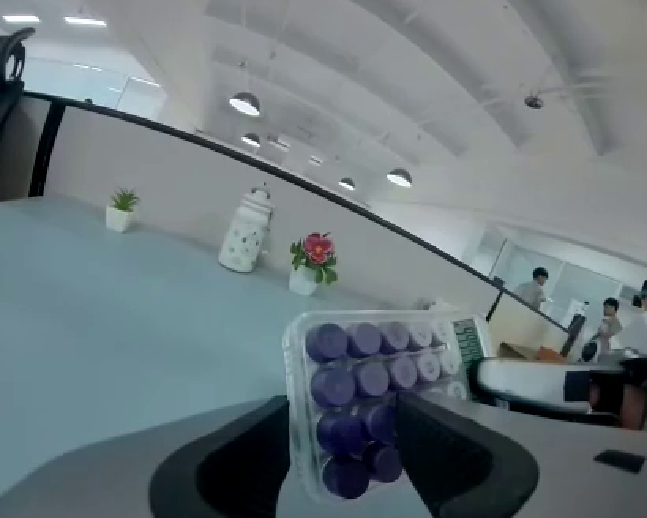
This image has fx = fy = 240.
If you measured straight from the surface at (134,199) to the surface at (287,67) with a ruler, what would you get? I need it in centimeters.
457
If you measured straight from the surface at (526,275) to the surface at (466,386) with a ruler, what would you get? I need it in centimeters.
558
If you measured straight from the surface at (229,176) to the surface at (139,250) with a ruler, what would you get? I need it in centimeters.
28
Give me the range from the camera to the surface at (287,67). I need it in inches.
143
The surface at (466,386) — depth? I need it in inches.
5
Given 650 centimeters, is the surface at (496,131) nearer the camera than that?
yes
